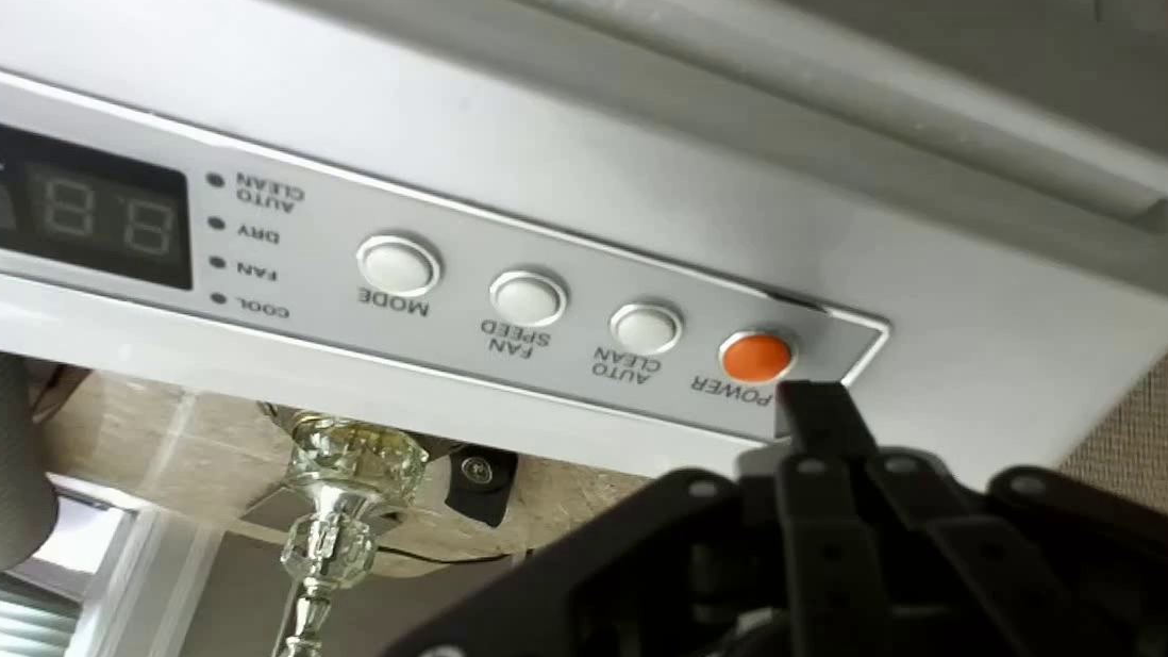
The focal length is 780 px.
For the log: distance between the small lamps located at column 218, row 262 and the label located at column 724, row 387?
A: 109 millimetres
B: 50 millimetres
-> A
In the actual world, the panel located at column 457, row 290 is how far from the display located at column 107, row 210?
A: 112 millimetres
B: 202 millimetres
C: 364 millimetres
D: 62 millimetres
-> D
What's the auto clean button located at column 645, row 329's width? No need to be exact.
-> 15 millimetres
